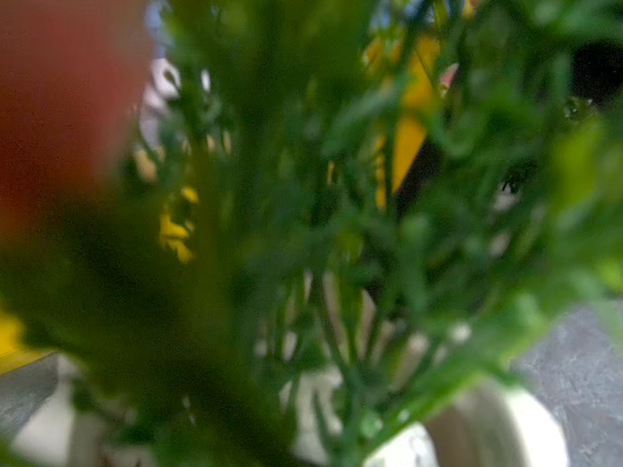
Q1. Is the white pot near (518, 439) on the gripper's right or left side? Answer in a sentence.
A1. Aligning the TCP with the white pot requires a shift to the right.

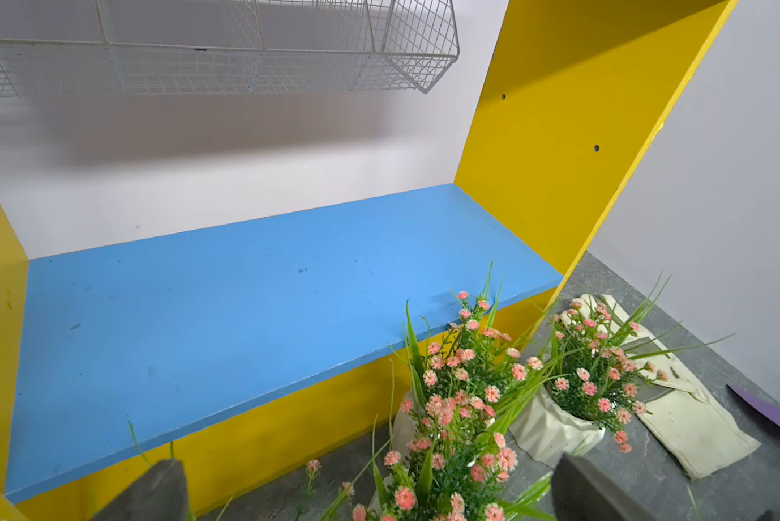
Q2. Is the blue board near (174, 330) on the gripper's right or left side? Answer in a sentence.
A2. Aligning the TCP with the blue board requires a shift to the left.

